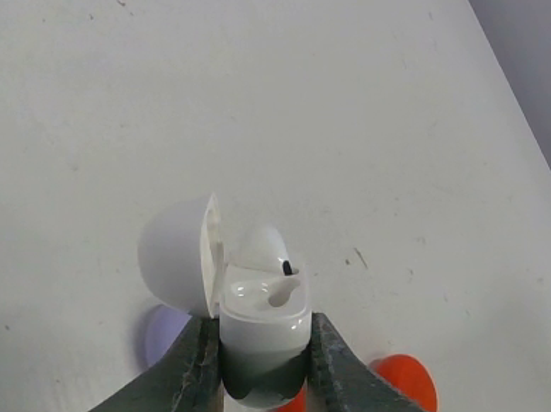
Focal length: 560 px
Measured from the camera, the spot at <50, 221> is 24 cm away.
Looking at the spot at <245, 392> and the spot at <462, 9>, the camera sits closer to the spot at <245, 392>.
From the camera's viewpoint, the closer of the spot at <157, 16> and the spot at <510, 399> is the spot at <157, 16>.
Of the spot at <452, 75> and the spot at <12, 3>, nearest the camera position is the spot at <12, 3>.
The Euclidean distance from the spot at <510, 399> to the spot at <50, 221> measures 38 cm.
